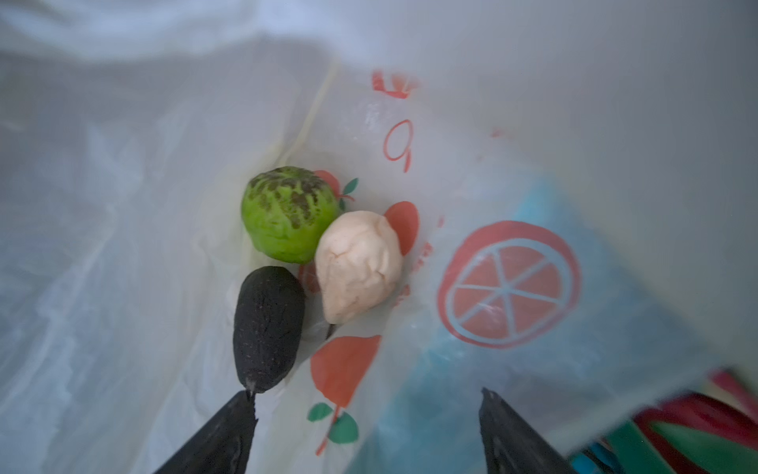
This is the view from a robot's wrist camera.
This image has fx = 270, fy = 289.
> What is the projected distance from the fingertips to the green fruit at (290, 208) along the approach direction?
Something like 120 millimetres.
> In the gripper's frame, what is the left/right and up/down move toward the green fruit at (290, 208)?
Go 59 millimetres left and 25 millimetres up.
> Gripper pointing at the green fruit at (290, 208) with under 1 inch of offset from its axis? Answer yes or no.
No
